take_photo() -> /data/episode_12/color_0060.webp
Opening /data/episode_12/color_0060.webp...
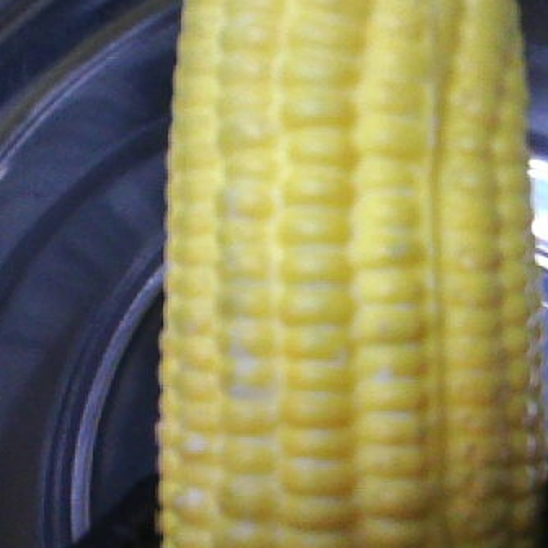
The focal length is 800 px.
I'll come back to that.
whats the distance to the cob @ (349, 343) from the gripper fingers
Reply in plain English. Measured at the fingertips, my distance to the cob @ (349, 343) is 4.8 centimeters.
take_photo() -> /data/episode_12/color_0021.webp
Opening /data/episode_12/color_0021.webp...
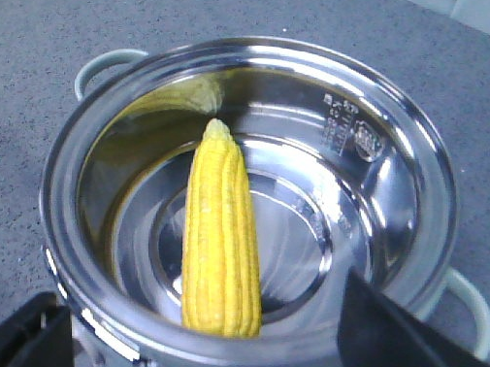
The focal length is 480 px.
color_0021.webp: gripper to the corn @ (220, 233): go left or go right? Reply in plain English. In the photo, the corn @ (220, 233) is found to the right of the gripper.
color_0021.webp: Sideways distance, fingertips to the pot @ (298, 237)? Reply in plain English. To line the gripper up with the pot @ (298, 237), it needs to move 7.5 centimeters to the right.
